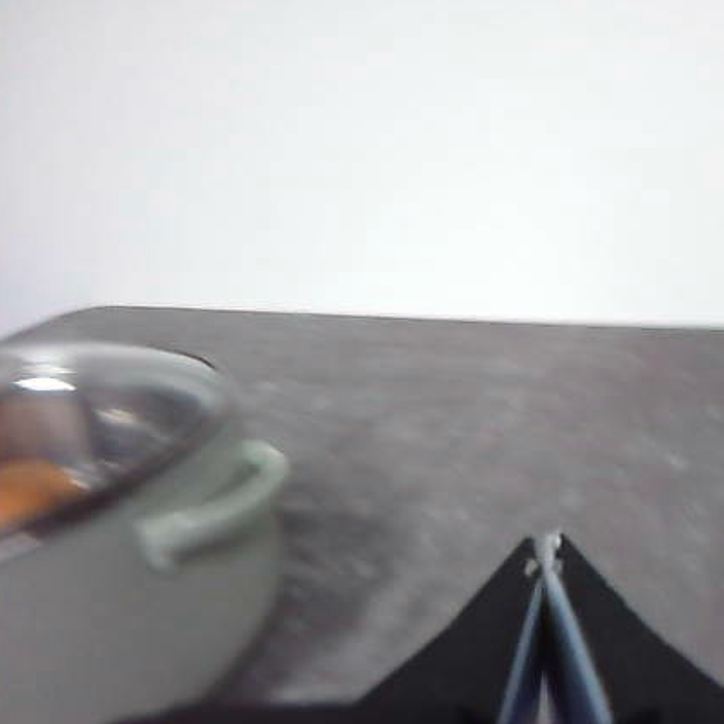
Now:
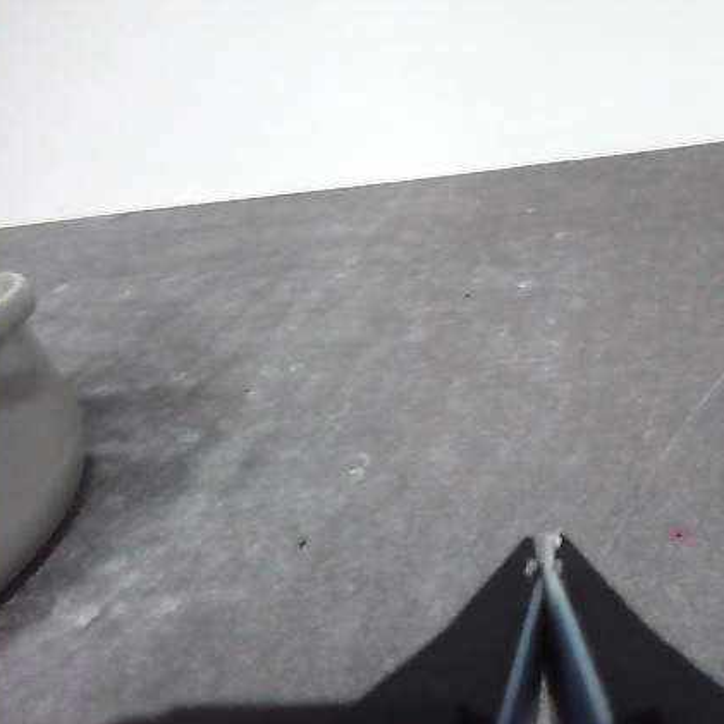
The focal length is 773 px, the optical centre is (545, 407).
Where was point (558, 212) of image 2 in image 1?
[714, 386]
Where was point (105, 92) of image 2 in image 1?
[329, 213]
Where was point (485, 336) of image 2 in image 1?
[635, 517]
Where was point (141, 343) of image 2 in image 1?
[330, 460]
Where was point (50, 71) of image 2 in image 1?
[286, 190]
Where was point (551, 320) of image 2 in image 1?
[699, 512]
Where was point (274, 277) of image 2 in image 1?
[448, 411]
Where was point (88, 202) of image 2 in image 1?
[295, 299]
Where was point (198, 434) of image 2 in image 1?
[373, 571]
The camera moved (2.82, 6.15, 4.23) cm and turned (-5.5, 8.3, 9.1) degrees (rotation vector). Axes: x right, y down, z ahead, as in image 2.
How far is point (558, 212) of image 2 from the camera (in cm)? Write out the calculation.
Match in image 1: (714, 386)
Lens distortion: small
Without the rotation = (714, 386) rotated by (5.5, -8.3, -9.1) degrees = (590, 295)
Disparity in y = 295 - 212 = 83 px
Pixels from centre = 295 - 407 = -112 px
Depth = (focal length * move down - pixels from centre * move ahead) / disparity = (773 * 6.15 - (-112) * 4.23) / 83 = (4753.95 - (-473.76)) / 83 = 5227.71 / 83 = 63.0 cm
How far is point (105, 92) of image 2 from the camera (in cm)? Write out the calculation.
Match in image 1: (329, 213)
Lens distortion: small
Without the rotation = (329, 213) rotated by (5.5, -8.3, -9.1) degrees = (157, 168)
Disparity in y = 168 - 92 = 76 px
Pixels from centre = 168 - 407 = -239 px
Depth = (focal length * move down - pixels from centre * move ahead) / disparity = (773 * 6.15 - (-239) * 4.23) / 76 = (4753.95 - (-1010.97)) / 76 = 5764.92 / 76 = 75.9 cm
